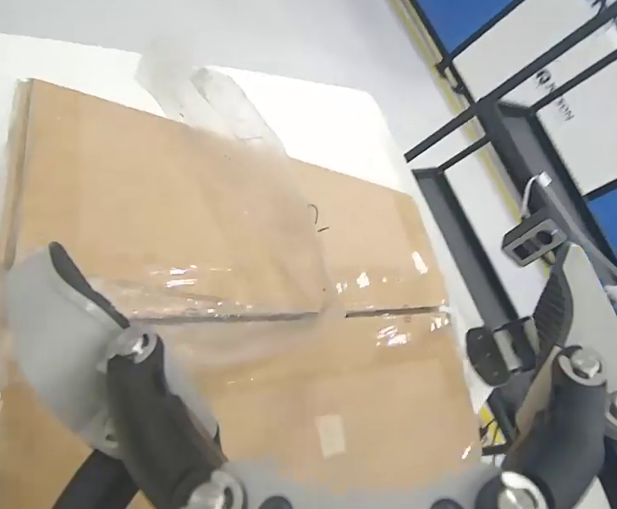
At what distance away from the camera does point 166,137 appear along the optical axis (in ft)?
0.763

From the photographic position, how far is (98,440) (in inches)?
3.52

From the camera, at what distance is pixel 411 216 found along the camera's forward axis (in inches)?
14.88

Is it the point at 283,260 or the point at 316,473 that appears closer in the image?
the point at 316,473

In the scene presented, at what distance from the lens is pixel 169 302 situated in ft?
0.637

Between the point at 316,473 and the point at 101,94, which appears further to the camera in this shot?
the point at 101,94

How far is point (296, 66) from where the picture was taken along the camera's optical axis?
71.52 inches

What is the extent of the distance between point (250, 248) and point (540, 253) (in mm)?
315

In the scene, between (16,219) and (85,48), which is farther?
(85,48)

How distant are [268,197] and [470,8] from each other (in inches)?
126.40

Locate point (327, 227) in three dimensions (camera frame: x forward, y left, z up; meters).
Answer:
(0.293, -0.014, 0.020)

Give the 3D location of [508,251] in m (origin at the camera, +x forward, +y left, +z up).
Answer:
(0.415, -0.215, 0.003)

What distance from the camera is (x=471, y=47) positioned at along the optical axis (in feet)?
9.018

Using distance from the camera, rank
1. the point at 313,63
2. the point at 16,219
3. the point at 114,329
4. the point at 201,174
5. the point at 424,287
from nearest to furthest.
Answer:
the point at 114,329 → the point at 16,219 → the point at 201,174 → the point at 424,287 → the point at 313,63

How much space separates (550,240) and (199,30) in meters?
1.536

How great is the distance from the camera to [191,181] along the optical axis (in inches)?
9.16

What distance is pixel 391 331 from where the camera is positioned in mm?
290

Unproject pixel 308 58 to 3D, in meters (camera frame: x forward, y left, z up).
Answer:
(1.907, 0.004, 0.940)

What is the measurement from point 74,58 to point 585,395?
1.591ft

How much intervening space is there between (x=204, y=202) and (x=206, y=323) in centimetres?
6.9

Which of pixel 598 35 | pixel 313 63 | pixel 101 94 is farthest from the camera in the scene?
pixel 598 35

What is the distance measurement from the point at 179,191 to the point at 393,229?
0.189 m

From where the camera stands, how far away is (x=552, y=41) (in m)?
2.362
